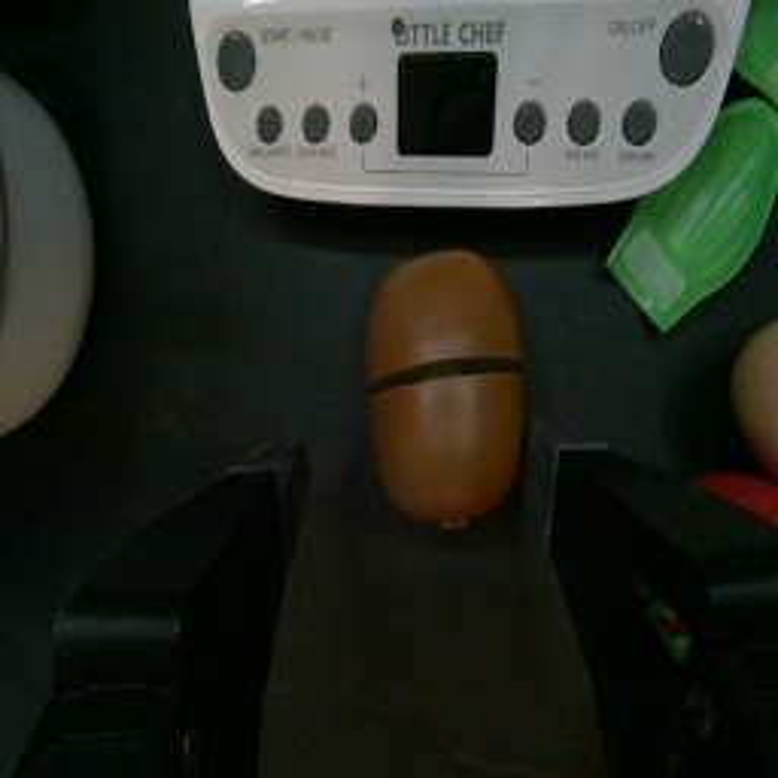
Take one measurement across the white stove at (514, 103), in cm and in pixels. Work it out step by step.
Physical span ~ 14.9 cm
Edges: (208, 103), (718, 103)
Apparent span = 718 - 208 = 510 px
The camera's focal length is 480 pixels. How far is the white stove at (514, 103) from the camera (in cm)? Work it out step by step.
Depth = focal length * physical span / apparent span = 480 * 14.9 / 510 = 14.0 cm
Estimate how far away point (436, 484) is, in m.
0.136
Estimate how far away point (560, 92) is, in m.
0.136
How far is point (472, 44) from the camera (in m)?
0.132
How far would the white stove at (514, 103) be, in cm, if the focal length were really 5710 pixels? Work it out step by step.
Depth = focal length * physical span / apparent span = 5710 * 14.9 / 510 = 166.8 cm
